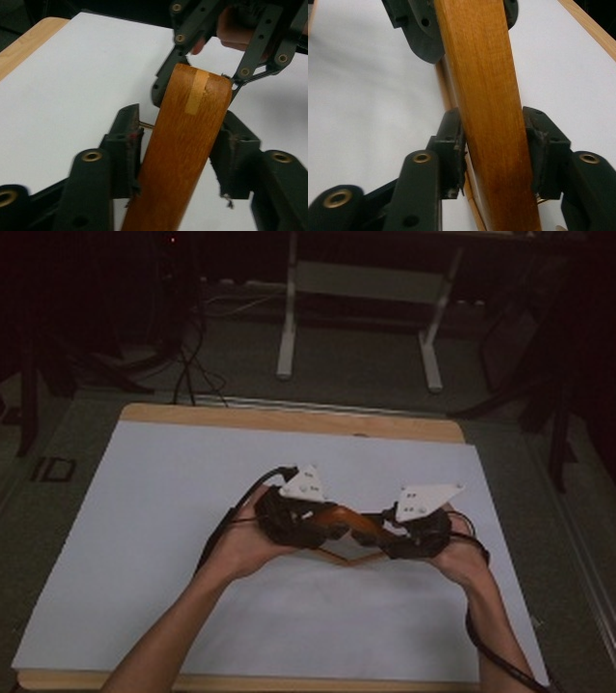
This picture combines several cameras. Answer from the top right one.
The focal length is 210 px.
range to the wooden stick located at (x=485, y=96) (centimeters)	7.4
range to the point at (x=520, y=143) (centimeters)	7.8
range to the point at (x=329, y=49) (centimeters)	32.0
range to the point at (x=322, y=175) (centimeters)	21.1
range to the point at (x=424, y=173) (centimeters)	6.3
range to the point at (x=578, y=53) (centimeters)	36.7
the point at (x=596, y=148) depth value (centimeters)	25.2
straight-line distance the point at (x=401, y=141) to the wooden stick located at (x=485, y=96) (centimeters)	18.5
